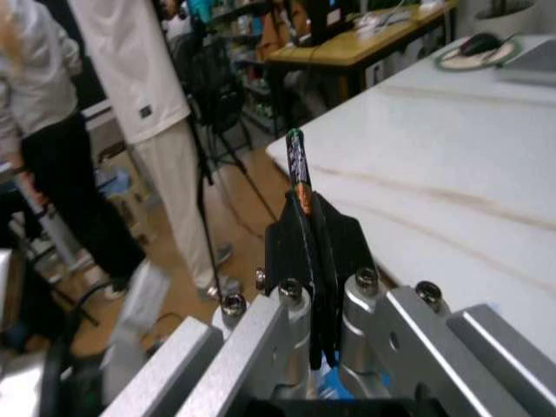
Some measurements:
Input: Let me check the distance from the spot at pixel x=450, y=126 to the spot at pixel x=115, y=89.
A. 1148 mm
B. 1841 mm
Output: A
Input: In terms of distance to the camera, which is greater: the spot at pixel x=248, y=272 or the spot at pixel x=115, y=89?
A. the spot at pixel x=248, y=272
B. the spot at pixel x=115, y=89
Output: A
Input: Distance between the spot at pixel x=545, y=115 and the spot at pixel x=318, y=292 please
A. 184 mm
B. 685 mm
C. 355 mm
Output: B
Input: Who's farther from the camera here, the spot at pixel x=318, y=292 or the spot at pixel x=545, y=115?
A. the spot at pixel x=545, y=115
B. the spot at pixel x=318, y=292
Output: A
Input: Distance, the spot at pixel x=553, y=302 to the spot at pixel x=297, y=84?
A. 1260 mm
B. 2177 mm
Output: B
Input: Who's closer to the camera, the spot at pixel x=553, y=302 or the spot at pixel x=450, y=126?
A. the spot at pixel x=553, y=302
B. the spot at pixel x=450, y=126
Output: A
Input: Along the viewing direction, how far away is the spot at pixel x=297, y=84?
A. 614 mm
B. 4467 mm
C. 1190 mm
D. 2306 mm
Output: D
